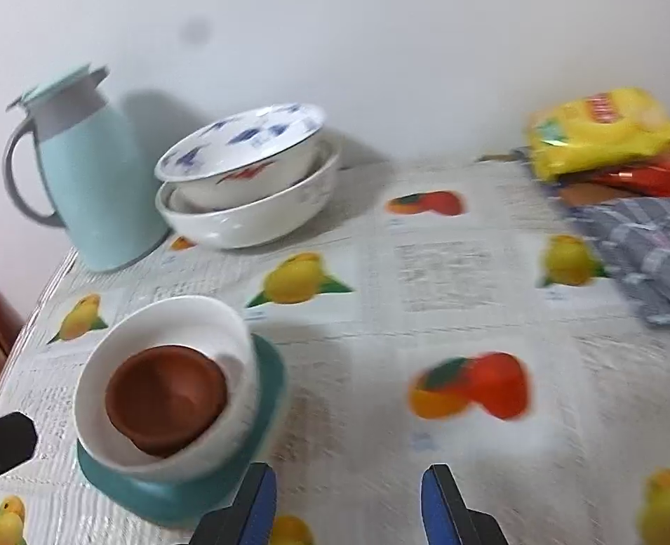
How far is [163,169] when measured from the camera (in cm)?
41.8

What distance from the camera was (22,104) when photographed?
1.137ft

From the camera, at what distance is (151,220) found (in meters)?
0.48

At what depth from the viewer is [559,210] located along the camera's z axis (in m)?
0.41

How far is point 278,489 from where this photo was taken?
236 millimetres

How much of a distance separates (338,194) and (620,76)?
430mm

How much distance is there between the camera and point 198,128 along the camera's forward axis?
51.8 cm

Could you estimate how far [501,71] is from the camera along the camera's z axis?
479mm

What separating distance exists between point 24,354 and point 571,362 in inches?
20.87

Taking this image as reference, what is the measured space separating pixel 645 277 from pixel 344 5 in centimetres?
41.7

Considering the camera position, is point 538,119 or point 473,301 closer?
point 473,301

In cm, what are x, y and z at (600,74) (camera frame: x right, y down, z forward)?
(34.7, -29.1, 46.4)

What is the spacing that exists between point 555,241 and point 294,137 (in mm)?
299

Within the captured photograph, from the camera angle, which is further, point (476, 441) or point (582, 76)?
point (582, 76)

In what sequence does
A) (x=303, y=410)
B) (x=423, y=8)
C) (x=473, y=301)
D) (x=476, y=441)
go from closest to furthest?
(x=476, y=441) < (x=303, y=410) < (x=473, y=301) < (x=423, y=8)

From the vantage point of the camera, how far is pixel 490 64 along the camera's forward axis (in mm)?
475

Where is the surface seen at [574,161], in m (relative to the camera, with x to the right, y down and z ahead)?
(0.250, -0.131, 0.404)

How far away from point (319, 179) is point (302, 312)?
12.7 centimetres

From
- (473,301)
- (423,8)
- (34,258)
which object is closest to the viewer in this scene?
(473,301)

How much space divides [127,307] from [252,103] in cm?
28.4

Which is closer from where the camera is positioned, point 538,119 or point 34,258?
point 538,119

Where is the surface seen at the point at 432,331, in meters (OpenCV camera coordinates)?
(0.072, 0.042, 0.314)

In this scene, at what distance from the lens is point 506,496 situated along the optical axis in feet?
0.68
